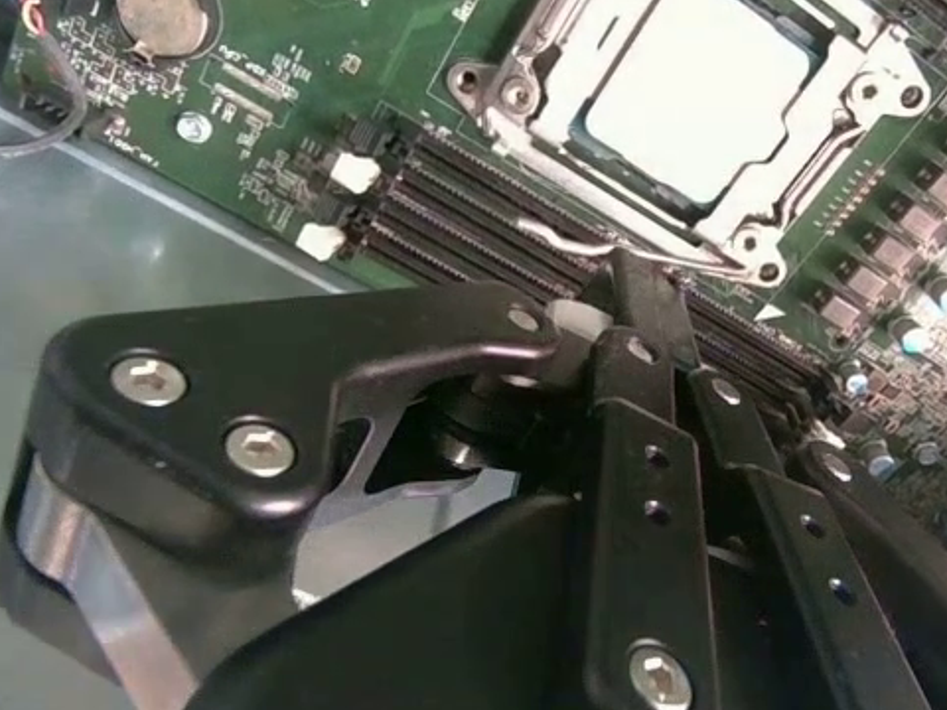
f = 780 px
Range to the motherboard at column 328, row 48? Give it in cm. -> Looks like 18.8 centimetres.
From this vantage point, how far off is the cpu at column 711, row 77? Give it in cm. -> It's roughly 18.4 centimetres from the lens.
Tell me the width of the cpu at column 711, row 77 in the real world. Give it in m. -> roughly 0.044 metres
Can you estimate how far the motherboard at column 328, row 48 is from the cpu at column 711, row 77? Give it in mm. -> Around 93 millimetres.
